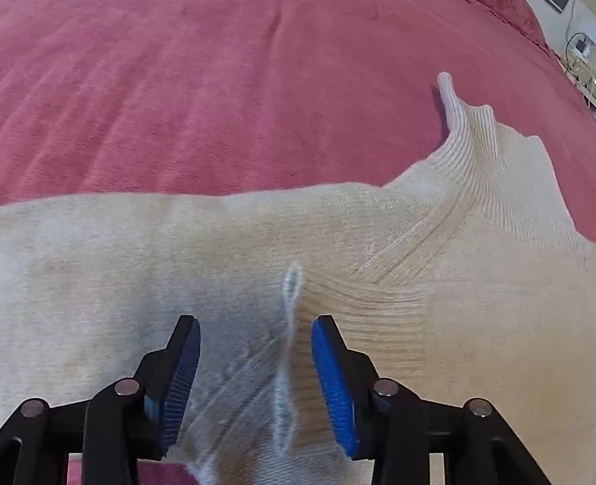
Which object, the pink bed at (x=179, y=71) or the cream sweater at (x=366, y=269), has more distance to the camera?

the pink bed

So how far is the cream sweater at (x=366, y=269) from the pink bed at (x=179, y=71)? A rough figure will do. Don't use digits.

nine inches

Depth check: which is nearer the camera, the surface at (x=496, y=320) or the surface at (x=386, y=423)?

the surface at (x=386, y=423)

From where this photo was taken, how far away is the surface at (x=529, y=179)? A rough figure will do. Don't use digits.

twelve inches

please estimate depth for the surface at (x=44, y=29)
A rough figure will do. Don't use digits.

nine inches

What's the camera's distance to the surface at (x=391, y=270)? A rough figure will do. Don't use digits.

seven inches

